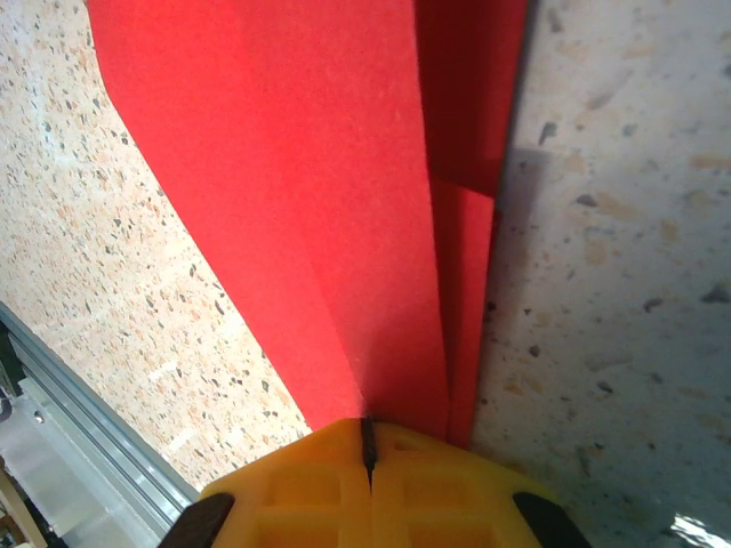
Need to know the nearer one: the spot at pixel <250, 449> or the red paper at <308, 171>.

The red paper at <308, 171>.

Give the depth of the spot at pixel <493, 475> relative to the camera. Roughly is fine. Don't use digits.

Three inches.

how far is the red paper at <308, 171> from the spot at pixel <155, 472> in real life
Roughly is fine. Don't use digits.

Eight inches.

